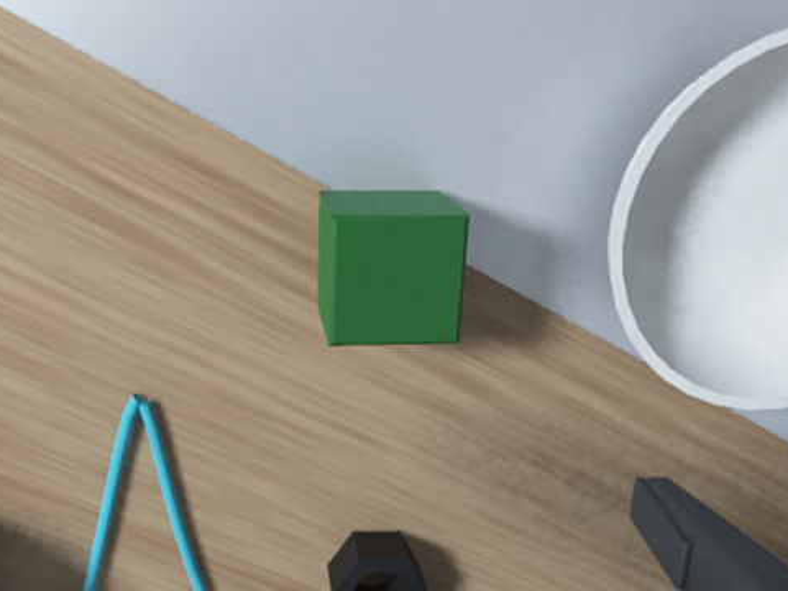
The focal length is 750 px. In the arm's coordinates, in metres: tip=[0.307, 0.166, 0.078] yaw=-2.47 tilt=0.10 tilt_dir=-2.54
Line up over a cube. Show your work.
Cube: pixel (391, 266)
Where the gripper would land: (248, 271)
Offset right in the picture: about 0.033 m
Offset up in the picture: about 0.009 m
Picture right, in the arm's axes = (cos(yaw), sin(yaw)) = (cos(-2.47), sin(-2.47)) = (-0.783, -0.622)
Picture up, in the arm's axes = (-sin(yaw), cos(yaw)) = (0.622, -0.783)
Move = offset right * picture right + offset up * picture up = 0.033 * (-0.783, -0.622) + 0.009 * (0.622, -0.783) = (-0.020, -0.028) m
Goal = tip + move = (0.307, 0.166) + (-0.020, -0.028) = (0.287, 0.138) m
Distance to move = sqrt((-0.020)^2 + (-0.028)^2) = 0.034 m
Lined up already (within 0.02 m)? 0.034 >= 0.02, so no
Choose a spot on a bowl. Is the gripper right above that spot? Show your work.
Bowl: pixel (734, 229)
Where the gripper would land: (248, 271)
Offset right in the picture: about 0.134 m
Offset up in the picture: about 0.010 m
Picture right, in the arm's axes = (cos(yaw), sin(yaw)) = (cos(-2.47), sin(-2.47)) = (-0.783, -0.622)
Picture up, in the arm's axes = (-sin(yaw), cos(yaw)) = (0.622, -0.783)
Move = offset right * picture right + offset up * picture up = 0.134 * (-0.783, -0.622) + 0.010 * (0.622, -0.783) = (-0.099, -0.091) m
Goal = tip + move = (0.307, 0.166) + (-0.099, -0.091) = (0.208, 0.075) m
Distance to move = sqrt((-0.099)^2 + (-0.091)^2) = 0.134 m
Lined up (within 0.02 m)? 0.134 >= 0.02, so no
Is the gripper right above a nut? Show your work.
Nut: pixel (375, 557)
Where the gripper would land: (248, 271)
Offset right in the picture: about 0.035 m
Offset up in the picture: about -0.085 m
Picture right, in the arm's axes = (cos(yaw), sin(yaw)) = (cos(-2.47), sin(-2.47)) = (-0.783, -0.622)
Picture up, in the arm's axes = (-sin(yaw), cos(yaw)) = (0.622, -0.783)
Move = offset right * picture right + offset up * picture up = 0.035 * (-0.783, -0.622) + (-0.085) * (0.622, -0.783) = (-0.080, 0.045) m
Goal = tip + move = (0.307, 0.166) + (-0.080, 0.045) = (0.227, 0.211) m
Distance to move = sqrt((-0.080)^2 + 0.045^2) = 0.092 m
Lined up (within 0.02 m)? 0.092 >= 0.02, so no
